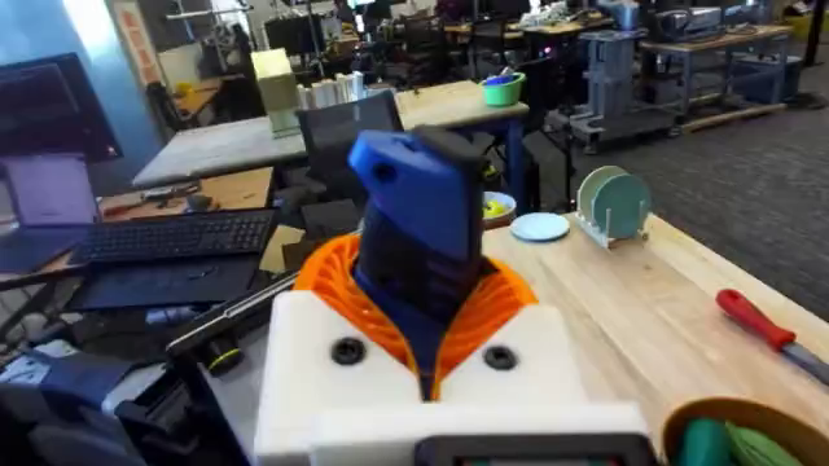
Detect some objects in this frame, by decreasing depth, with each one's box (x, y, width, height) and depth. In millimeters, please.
1. black monitor: [264, 14, 61, 42], 4892 mm
2. green basket: [481, 72, 45, 35], 2422 mm
3. black monitor: [0, 53, 122, 109], 1591 mm
4. laptop: [0, 154, 98, 120], 1566 mm
5. white bowl: [483, 192, 34, 37], 1073 mm
6. black keyboard: [70, 210, 205, 54], 1062 mm
7. light blue plate: [510, 212, 59, 30], 950 mm
8. green plate: [578, 166, 49, 57], 879 mm
9. green plate: [592, 175, 60, 63], 853 mm
10. red-handled knife: [716, 289, 113, 97], 645 mm
11. brown bowl: [662, 397, 167, 69], 392 mm

